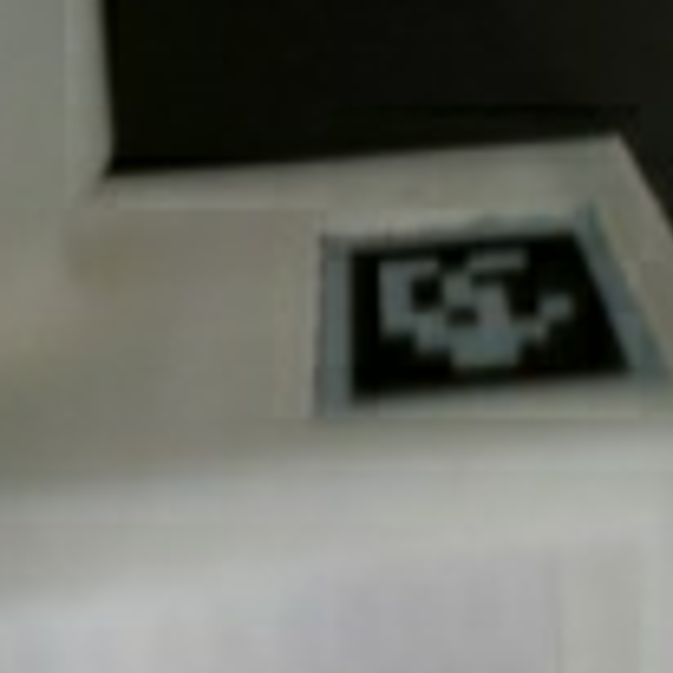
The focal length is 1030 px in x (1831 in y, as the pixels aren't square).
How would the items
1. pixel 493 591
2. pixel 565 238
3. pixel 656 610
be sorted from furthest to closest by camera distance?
pixel 493 591
pixel 565 238
pixel 656 610

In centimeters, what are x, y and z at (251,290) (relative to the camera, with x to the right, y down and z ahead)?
(-0.7, -0.2, 8.4)

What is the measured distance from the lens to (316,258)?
0.088 m

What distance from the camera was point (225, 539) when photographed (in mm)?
65

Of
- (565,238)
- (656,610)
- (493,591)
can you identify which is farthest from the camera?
(493,591)

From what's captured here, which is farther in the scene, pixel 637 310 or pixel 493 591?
pixel 493 591

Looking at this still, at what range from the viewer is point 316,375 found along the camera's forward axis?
0.073 m

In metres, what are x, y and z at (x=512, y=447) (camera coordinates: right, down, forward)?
(0.011, 0.004, 0.065)

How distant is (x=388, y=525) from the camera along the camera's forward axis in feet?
0.212

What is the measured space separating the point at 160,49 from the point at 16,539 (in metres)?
0.045

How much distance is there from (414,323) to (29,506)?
2.9cm

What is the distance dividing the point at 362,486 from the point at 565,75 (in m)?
0.050

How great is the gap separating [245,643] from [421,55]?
0.041 m

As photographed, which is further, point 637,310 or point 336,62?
point 336,62

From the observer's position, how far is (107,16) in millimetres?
104

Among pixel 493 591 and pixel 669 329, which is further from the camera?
pixel 493 591

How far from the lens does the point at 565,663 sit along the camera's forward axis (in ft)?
0.356

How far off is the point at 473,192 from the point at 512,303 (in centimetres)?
1.8

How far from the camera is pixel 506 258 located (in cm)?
8.6

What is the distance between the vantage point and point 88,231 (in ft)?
0.316

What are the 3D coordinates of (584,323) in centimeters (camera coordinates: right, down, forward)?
(1.9, -0.1, 7.6)

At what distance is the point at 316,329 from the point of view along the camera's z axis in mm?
78

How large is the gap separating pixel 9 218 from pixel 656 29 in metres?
0.063
